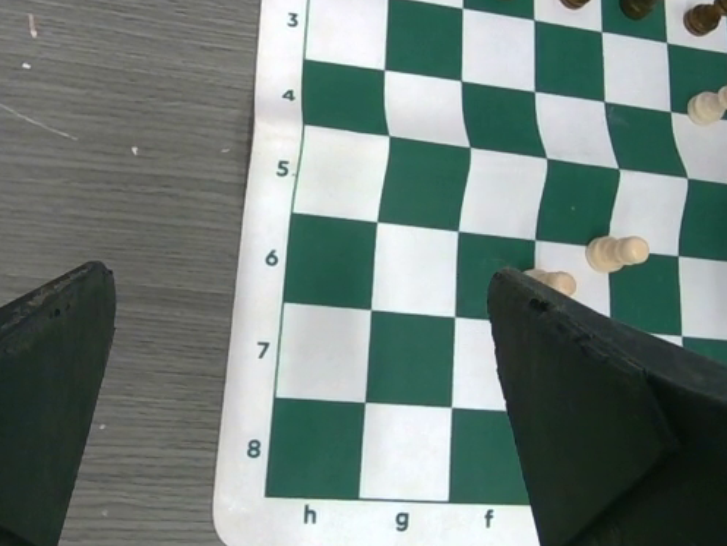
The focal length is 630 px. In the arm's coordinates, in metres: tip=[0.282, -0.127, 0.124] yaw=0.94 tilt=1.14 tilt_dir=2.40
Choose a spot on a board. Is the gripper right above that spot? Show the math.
Board: at (480, 138)
Spot straight below the gripper: (245, 319)
Gap right in the image ≈ 0.100 m
Gap up in the image ≈ 0.079 m
Image right, in the arm's axes = (cos(yaw), sin(yaw)) = (cos(0.94), sin(0.94)) = (0.590, 0.808)
Image up, in the arm's axes = (-sin(yaw), cos(yaw)) = (-0.808, 0.590)
Move = gap right × image right + gap up × image up = 0.100 × (0.590, 0.808) + 0.079 × (-0.808, 0.590) = (-0.005, 0.127) m
New position = tip + move = (0.282, -0.127) + (-0.005, 0.127) = (0.277, 0.000) m
Distance to move = √((-0.005)² + 0.127²) = 0.127 m
Lined up (within 0.02 m)? 0.127 ≥ 0.02, so no
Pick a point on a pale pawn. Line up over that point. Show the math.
Pale pawn: at (713, 104)
Spot straight below the gripper: (245, 319)
Gap right in the image ≈ 0.223 m
Gap up in the image ≈ 0.103 m
Image right, in the arm's axes = (cos(yaw), sin(yaw)) = (cos(0.94), sin(0.94)) = (0.590, 0.808)
Image up, in the arm's axes = (-sin(yaw), cos(yaw)) = (-0.808, 0.590)
Move = gap right × image right + gap up × image up = 0.223 × (0.590, 0.808) + 0.103 × (-0.808, 0.590) = (0.048, 0.241) m
New position = tip + move = (0.282, -0.127) + (0.048, 0.241) = (0.330, 0.114) m
Distance to move = √(0.048² + 0.241²) = 0.246 m
Already lined up (within 0.02 m)? 0.246 ≥ 0.02, so no
